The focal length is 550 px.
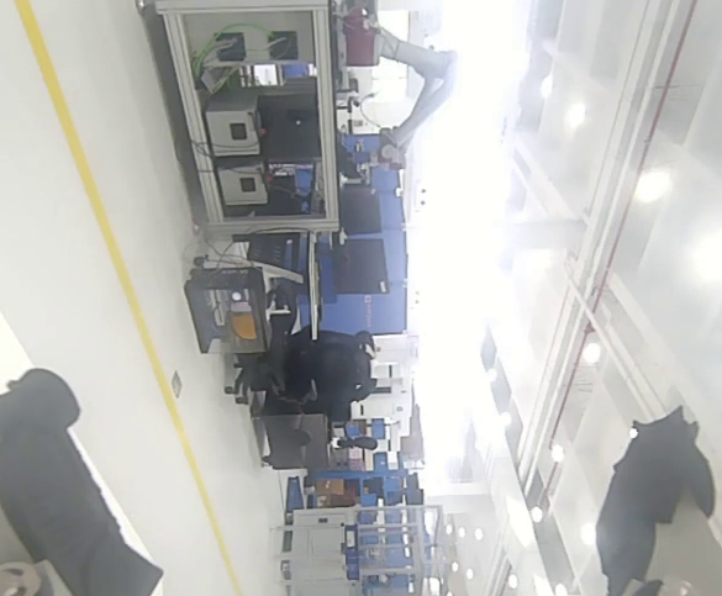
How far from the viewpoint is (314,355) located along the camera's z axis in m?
4.277

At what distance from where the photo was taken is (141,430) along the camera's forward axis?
2441 mm

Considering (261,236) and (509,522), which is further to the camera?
(509,522)

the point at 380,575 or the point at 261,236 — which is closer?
the point at 261,236

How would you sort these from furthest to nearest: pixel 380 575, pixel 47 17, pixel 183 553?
1. pixel 380 575
2. pixel 183 553
3. pixel 47 17

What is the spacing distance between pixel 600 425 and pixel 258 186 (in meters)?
5.845

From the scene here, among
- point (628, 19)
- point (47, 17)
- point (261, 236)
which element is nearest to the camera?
point (47, 17)

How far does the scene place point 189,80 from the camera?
3.150 meters

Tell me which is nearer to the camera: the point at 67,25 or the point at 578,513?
the point at 67,25

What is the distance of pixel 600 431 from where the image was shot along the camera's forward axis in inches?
284.26

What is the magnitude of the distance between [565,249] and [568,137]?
1361 mm

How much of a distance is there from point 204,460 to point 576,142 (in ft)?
20.397

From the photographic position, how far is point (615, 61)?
690.2 centimetres

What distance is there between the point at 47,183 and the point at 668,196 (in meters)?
6.271

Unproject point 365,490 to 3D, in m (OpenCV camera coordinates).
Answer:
(0.064, 2.497, 6.609)

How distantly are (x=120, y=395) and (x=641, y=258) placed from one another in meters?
6.388

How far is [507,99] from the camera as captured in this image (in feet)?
24.503

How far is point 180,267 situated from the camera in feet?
10.476

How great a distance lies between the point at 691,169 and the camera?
6090mm

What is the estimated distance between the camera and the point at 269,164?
3.510 m

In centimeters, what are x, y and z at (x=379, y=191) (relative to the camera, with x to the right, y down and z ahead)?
(12.7, -64.8, 396.0)

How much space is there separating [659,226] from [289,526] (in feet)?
17.723

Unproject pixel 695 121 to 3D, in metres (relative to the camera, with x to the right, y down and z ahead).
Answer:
(3.389, -1.661, 6.061)
